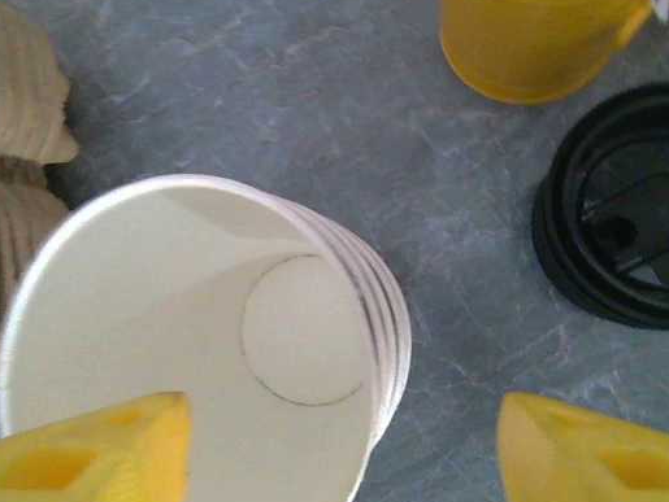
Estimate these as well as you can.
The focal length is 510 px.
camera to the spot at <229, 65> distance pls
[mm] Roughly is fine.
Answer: 308
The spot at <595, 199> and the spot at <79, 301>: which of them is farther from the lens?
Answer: spot at <595, 199>
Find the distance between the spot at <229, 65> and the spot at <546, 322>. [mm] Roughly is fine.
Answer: 234
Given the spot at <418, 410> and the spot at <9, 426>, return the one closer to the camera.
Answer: spot at <9, 426>
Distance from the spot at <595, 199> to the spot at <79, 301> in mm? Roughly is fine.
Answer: 188
